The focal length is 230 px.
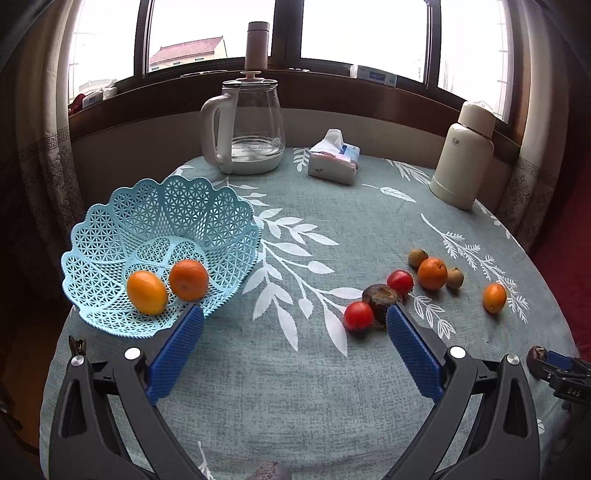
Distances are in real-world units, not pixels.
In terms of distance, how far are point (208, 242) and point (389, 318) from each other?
8.72 inches

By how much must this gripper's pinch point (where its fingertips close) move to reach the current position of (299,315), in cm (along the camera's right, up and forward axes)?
(0.5, -3.4, 7.4)

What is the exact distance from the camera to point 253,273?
0.790 feet

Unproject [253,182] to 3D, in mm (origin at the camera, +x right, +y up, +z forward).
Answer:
(-73, 109, 399)

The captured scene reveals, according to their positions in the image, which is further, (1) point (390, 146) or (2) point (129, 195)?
(1) point (390, 146)

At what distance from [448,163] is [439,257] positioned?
0.267 metres

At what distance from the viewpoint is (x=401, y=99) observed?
0.536 m

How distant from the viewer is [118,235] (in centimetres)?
22.1

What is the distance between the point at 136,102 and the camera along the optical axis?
0.488 metres

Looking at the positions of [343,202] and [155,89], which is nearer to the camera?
[343,202]

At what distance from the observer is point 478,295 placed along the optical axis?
228mm

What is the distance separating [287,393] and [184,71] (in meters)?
0.880

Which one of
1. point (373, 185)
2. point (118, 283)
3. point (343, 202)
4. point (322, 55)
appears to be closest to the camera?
point (118, 283)

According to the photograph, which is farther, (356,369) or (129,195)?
(129,195)

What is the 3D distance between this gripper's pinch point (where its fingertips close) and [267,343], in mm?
75

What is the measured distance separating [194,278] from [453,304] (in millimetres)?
287

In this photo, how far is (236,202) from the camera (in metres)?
0.256

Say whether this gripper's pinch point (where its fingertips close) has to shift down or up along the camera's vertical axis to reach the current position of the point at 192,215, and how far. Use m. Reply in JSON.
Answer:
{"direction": "up", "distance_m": 0.069}

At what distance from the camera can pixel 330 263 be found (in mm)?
261

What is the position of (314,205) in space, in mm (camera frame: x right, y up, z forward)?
(32, 56, 345)

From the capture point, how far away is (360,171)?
48.6 cm

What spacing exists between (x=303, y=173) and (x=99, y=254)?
38.5 cm

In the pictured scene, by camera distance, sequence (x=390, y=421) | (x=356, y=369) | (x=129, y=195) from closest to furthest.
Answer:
(x=390, y=421) → (x=356, y=369) → (x=129, y=195)

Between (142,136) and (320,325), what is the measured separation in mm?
759

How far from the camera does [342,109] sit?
568mm

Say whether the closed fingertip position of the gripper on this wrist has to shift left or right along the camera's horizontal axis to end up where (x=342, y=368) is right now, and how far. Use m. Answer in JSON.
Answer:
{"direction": "right", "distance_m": 0.041}

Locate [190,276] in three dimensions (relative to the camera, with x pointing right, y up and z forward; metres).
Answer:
(-0.091, -0.031, 0.185)
